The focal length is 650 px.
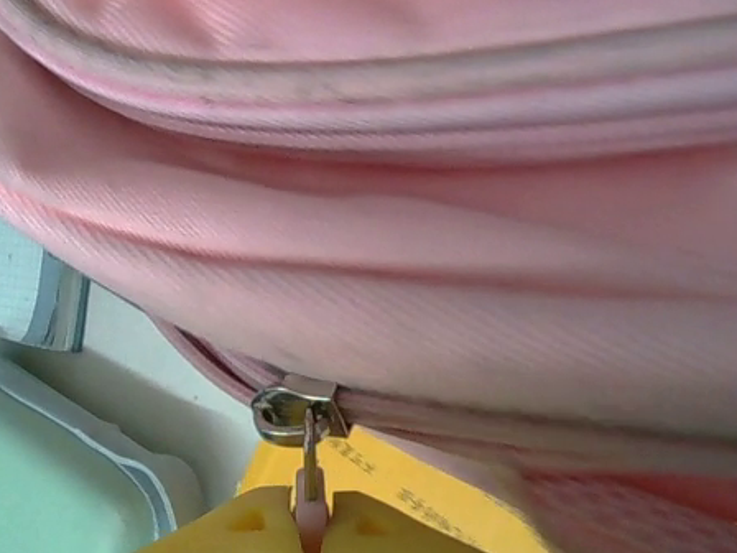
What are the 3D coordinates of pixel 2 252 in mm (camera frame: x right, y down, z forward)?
(-178, -12, 298)

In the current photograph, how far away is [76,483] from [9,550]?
0.161 feet

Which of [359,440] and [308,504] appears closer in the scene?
[308,504]

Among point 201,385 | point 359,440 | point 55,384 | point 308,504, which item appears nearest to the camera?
point 308,504

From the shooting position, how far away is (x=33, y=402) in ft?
0.803

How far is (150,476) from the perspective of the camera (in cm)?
21.3

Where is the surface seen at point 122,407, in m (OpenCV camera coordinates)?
(-0.105, 0.056, 0.267)

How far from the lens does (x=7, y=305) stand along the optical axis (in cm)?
29.1

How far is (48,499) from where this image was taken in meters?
0.217

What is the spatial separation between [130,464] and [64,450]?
1.10 inches

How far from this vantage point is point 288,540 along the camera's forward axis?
2.91 inches

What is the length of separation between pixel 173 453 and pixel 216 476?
0.080 ft

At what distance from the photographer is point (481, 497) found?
177 millimetres

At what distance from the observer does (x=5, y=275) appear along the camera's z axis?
0.965 ft

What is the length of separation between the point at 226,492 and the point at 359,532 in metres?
0.171

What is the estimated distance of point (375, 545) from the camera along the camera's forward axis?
0.246 ft

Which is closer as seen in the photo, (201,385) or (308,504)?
(308,504)

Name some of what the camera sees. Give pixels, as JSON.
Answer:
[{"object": "metal slider", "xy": [298, 408]}, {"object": "bag", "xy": [444, 150]}]
